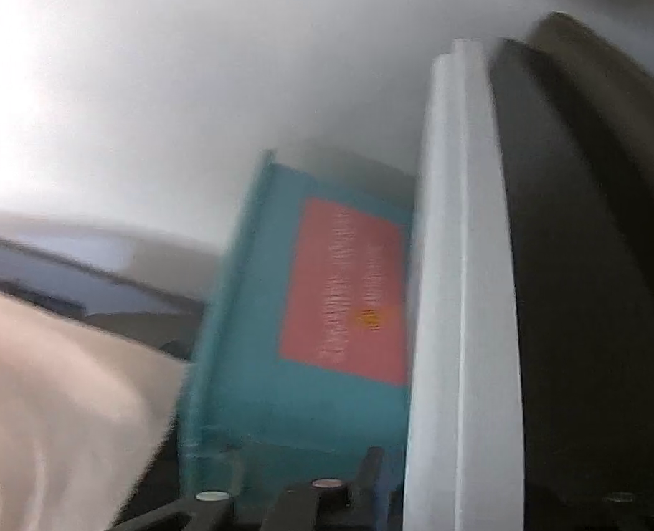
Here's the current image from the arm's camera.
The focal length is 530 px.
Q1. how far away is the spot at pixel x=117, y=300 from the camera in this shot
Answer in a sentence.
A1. The camera sees the spot at pixel x=117, y=300 at a depth of 27.5 in.

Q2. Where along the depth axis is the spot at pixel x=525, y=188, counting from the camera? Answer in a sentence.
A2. The distance between the camera and the spot at pixel x=525, y=188 comes out to 11.0 in.

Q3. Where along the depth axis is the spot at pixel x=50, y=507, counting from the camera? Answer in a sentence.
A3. Measured from the camera, the spot at pixel x=50, y=507 is 16.5 in away.

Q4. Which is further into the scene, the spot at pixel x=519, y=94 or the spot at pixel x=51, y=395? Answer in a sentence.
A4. Comparing the spot at pixel x=51, y=395 and the spot at pixel x=519, y=94, the more distant object is the spot at pixel x=51, y=395.

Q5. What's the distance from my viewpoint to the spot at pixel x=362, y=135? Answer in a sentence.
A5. The distance from the camera to the spot at pixel x=362, y=135 is 21.2 in.

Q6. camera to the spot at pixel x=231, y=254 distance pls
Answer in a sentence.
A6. Measured from the camera, the spot at pixel x=231, y=254 is 13.5 in away.

